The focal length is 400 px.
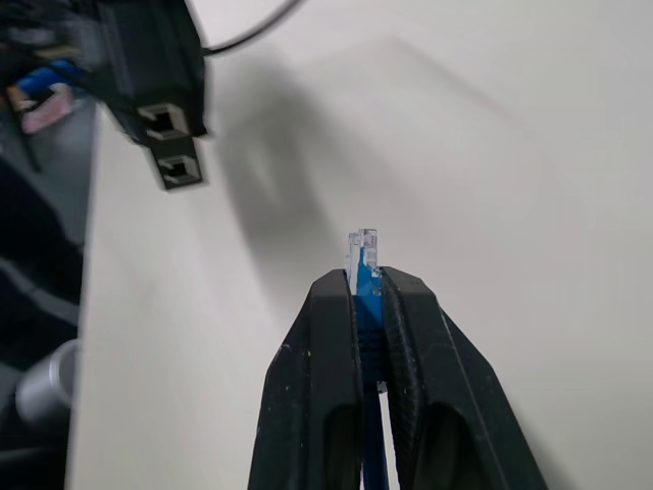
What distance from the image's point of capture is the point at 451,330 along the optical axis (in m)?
0.070

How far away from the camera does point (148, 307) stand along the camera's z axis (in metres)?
0.207

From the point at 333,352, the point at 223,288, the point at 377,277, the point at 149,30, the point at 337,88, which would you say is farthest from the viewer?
the point at 337,88

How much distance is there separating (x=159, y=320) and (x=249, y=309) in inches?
1.94

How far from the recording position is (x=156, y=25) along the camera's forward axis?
0.128 metres

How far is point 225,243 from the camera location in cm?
21.8

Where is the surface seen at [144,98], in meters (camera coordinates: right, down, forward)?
(-0.054, -0.045, 0.123)

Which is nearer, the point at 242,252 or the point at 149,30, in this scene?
the point at 149,30

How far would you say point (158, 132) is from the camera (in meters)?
0.138

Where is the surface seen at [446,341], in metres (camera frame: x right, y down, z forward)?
(0.021, 0.016, 0.066)

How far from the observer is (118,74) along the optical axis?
0.403 feet

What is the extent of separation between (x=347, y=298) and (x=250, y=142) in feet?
0.677

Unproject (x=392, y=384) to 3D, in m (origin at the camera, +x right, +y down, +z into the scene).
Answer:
(0.013, 0.025, 0.071)

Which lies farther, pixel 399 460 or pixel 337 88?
pixel 337 88

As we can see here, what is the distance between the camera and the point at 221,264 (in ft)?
0.689

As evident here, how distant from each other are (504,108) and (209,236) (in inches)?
6.88

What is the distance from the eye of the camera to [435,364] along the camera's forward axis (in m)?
0.063

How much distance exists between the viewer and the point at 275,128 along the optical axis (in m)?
0.262

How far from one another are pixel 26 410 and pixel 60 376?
0.162 ft

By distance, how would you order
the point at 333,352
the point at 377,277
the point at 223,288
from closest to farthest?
the point at 333,352 → the point at 377,277 → the point at 223,288

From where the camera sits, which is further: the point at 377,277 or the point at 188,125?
the point at 188,125

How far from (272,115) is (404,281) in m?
0.214

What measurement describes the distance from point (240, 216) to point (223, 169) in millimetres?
44
